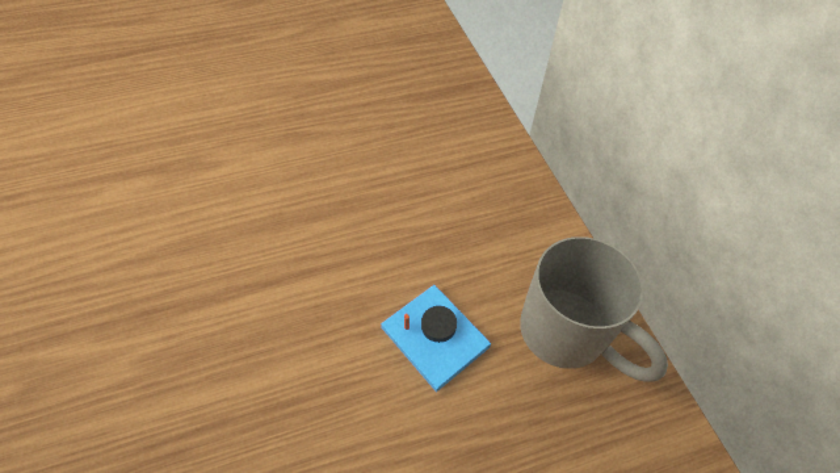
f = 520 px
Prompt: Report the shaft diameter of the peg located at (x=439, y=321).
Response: 3 centimetres

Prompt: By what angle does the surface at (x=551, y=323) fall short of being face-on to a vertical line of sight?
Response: 90°

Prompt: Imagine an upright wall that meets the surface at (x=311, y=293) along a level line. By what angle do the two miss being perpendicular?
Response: 0°

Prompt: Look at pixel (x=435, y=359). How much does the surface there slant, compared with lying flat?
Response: 0°

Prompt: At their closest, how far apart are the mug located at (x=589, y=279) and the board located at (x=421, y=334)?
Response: 3 centimetres

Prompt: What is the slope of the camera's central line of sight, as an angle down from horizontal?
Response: 55°

